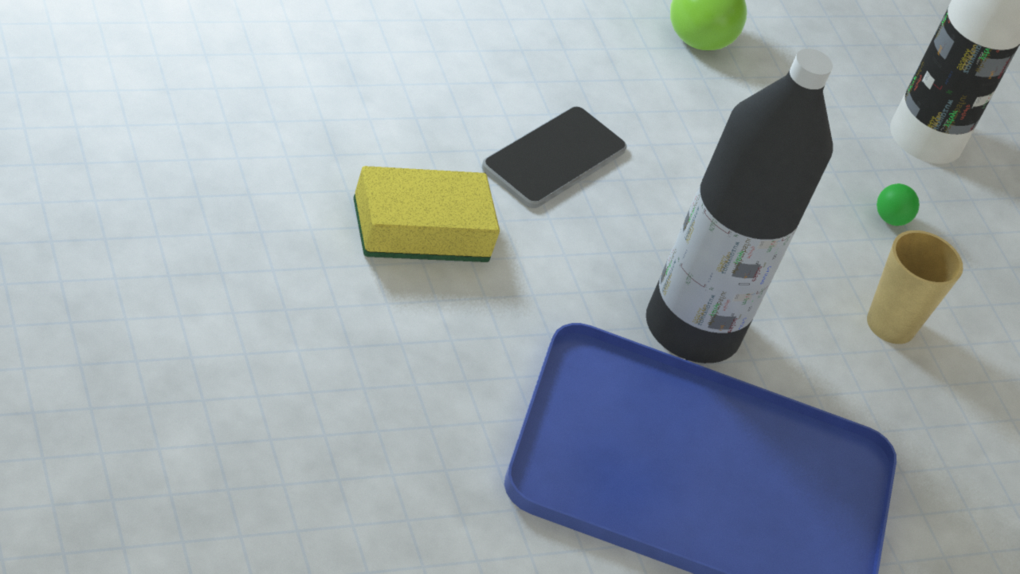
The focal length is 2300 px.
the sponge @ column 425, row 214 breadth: 8 centimeters
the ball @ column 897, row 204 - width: 4 centimeters
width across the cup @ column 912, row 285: 6 centimeters
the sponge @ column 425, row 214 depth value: 197 centimeters
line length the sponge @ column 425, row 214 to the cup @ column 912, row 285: 43 centimeters
